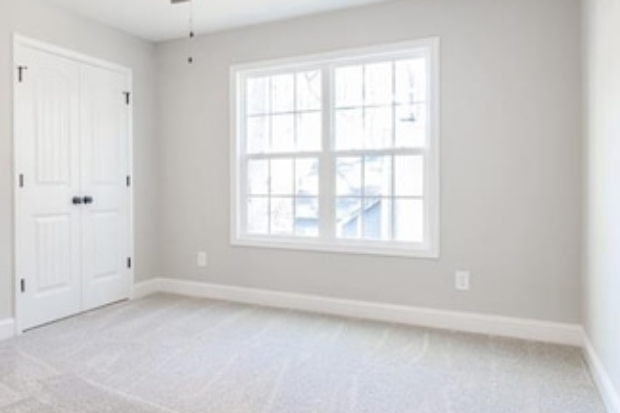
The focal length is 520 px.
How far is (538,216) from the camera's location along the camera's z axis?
4.03m

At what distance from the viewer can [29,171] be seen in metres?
3.52

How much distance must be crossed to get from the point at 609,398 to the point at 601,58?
5.51 ft

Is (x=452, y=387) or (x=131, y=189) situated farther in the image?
(x=131, y=189)

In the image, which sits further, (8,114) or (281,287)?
(281,287)

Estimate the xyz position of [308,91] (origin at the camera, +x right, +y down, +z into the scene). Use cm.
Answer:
(-6, -101, 465)

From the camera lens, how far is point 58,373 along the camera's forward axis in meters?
2.74

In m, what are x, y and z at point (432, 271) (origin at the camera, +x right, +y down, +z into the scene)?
(0.86, 0.49, 4.26)

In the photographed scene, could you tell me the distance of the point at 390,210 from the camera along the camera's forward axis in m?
4.41

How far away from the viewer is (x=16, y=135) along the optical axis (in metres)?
3.37

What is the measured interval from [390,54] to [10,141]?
2.97m

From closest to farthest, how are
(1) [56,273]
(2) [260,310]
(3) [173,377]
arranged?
(3) [173,377] < (1) [56,273] < (2) [260,310]

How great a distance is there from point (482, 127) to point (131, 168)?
2.92 metres

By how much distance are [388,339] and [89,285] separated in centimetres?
240

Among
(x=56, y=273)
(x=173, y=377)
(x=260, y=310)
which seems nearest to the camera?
(x=173, y=377)

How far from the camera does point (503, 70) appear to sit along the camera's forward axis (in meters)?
4.06

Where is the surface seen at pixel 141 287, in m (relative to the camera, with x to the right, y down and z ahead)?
(-1.63, 0.77, 4.78)

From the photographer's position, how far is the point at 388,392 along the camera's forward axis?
286 cm

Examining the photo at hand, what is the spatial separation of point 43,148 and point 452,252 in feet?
10.4

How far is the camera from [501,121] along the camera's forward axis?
4.08 meters

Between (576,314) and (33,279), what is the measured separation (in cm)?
377

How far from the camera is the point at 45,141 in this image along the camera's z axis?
366 cm

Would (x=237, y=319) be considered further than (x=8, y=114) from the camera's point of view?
Yes
